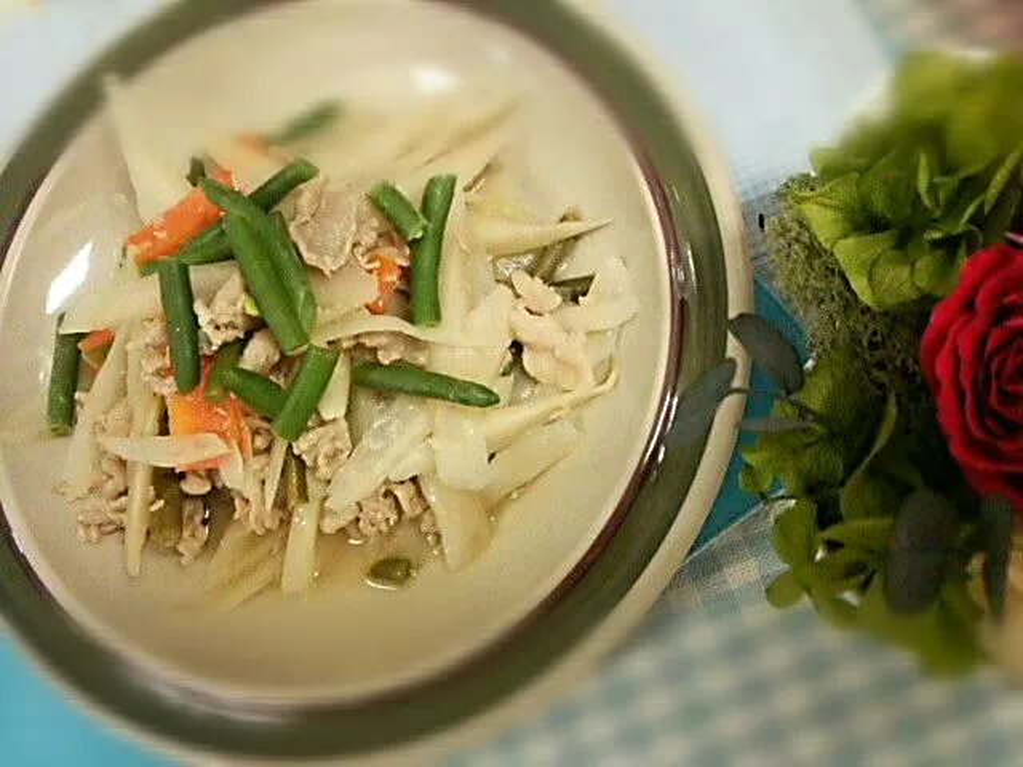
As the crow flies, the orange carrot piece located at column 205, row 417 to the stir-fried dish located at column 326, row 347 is 0.037 m.
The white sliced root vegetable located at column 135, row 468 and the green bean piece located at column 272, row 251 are 0.069 m apart.
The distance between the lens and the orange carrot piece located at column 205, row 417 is 0.440 m.
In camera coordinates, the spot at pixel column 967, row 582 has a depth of 0.319 m.
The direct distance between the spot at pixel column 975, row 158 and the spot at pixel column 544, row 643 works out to 0.154 m.
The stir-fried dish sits 0.438 m from the camera.
